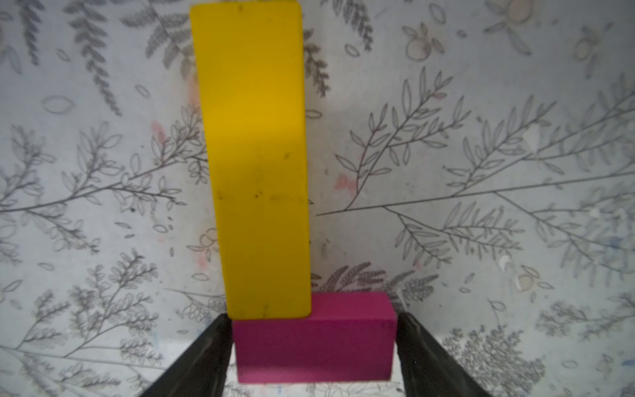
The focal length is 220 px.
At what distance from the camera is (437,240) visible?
90 millimetres

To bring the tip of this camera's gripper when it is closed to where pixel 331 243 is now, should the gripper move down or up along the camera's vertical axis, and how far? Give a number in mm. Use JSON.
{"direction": "up", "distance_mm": 34}

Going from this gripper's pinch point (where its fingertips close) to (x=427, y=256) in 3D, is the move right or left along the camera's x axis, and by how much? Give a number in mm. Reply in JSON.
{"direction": "right", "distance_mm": 46}

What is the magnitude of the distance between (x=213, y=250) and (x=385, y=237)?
6.9cm

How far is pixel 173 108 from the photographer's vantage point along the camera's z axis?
77 mm

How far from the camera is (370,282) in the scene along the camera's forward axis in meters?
0.09

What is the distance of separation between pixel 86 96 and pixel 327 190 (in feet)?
0.29

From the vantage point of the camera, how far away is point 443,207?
8.7 cm

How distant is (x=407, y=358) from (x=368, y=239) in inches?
1.73

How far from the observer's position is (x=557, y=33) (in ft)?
0.24

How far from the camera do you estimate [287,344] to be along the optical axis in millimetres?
82

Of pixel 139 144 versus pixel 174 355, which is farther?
pixel 174 355

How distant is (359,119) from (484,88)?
1.75 inches

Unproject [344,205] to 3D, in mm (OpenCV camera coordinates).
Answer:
(12, 3, 86)

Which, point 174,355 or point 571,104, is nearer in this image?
point 571,104

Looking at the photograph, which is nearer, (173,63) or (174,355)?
(173,63)

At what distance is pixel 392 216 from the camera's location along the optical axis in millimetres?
87

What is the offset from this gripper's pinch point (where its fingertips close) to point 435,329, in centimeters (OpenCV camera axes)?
(5.4, 0.4, 0.5)

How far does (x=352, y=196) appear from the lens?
0.279 ft

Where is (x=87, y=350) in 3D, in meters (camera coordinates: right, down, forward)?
(-0.101, 0.063, 0.098)

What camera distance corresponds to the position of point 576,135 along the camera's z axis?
82mm

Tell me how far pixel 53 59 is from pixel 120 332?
0.10 meters

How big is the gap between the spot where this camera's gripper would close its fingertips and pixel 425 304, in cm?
4.8

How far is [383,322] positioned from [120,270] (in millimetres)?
106

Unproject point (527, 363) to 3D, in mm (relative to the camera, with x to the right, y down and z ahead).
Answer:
(101, 73, 105)
